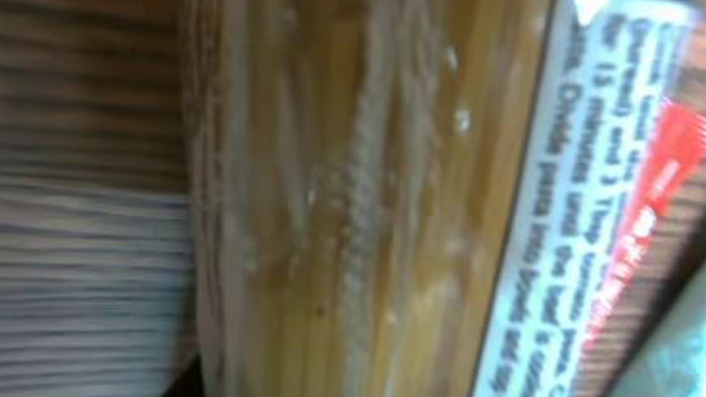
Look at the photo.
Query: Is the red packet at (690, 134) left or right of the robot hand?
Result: Relative to the gripper, the red packet at (690, 134) is on the right.
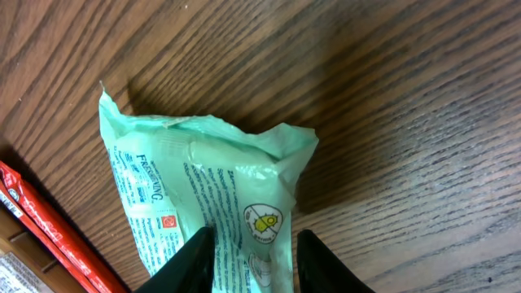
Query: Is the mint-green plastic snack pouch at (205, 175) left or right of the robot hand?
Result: Relative to the gripper, the mint-green plastic snack pouch at (205, 175) is on the left.
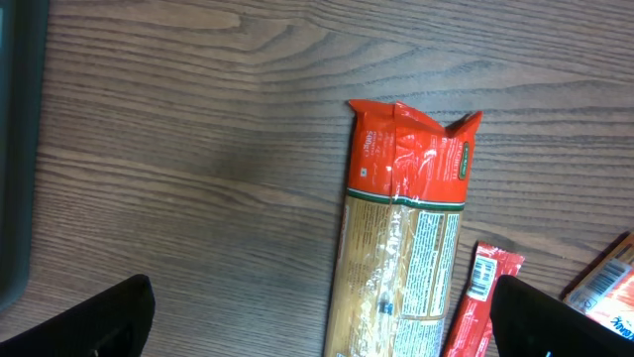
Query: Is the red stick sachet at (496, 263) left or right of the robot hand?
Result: Relative to the gripper, the red stick sachet at (496, 263) is on the right.
